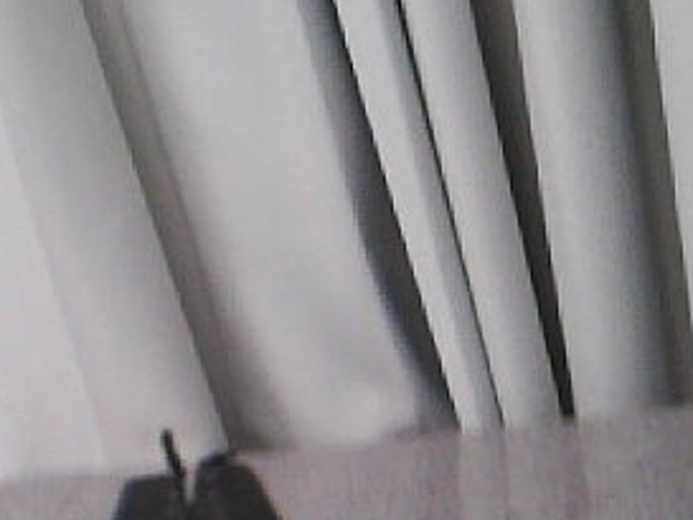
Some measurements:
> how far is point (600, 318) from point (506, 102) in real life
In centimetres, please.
11.2cm
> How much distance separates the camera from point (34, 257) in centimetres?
59.4cm
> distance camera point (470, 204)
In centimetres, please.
59.2cm
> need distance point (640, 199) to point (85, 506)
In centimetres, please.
29.9cm
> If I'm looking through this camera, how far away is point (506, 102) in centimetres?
60.4cm
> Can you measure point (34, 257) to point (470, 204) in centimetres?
21.1cm
